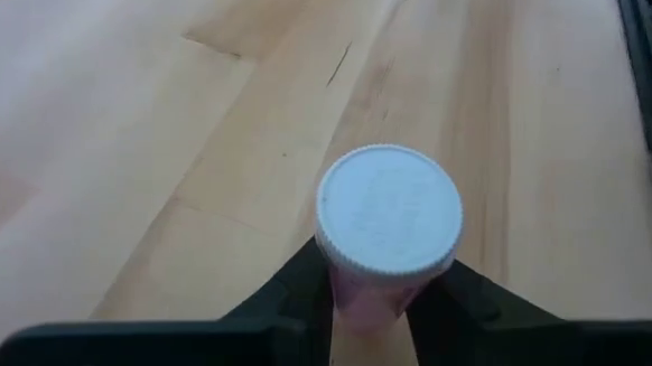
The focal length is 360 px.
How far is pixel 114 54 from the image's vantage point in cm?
16.8

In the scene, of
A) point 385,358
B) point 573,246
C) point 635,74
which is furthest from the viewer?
point 635,74

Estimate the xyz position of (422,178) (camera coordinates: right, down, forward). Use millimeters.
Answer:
(19, -1, 70)

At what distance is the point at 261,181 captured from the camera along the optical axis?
14.1 centimetres

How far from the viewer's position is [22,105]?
0.15 metres

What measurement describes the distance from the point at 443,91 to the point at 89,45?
17.0cm

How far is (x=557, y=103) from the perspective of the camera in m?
0.18

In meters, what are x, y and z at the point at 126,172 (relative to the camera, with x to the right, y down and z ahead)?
(-0.075, -0.004, 0.137)

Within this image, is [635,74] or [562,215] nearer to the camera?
[562,215]

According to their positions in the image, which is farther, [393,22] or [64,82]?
[393,22]

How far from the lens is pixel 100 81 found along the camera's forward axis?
0.521 feet

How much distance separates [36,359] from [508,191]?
0.16 m

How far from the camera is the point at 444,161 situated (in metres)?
0.16

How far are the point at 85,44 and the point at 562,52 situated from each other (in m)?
0.26

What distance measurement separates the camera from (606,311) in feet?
0.42

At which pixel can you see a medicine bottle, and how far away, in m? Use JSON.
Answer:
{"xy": [388, 207], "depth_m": 0.067}

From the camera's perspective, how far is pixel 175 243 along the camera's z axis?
125mm

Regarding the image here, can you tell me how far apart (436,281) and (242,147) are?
9.9 centimetres
